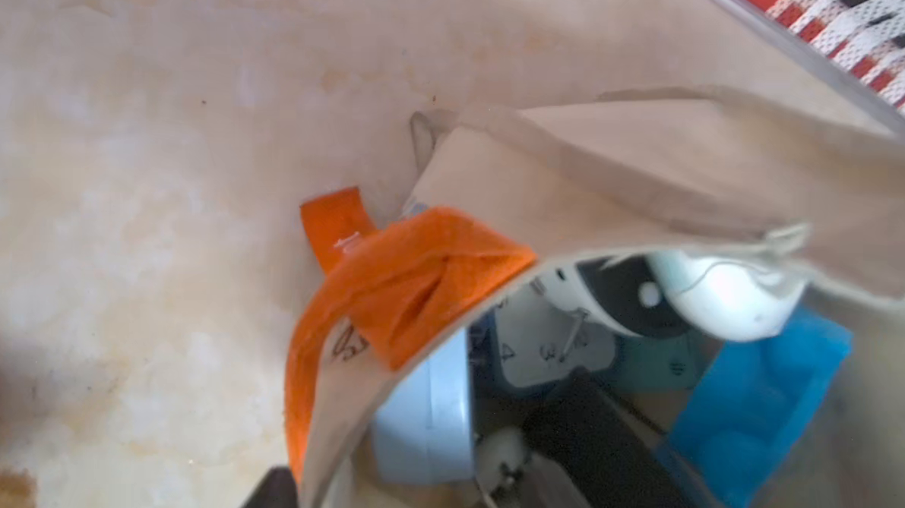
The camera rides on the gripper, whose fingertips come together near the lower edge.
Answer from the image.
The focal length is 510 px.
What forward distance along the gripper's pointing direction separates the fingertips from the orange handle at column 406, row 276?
About 3.7 centimeters, forward only.
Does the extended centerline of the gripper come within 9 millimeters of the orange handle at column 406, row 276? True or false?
false
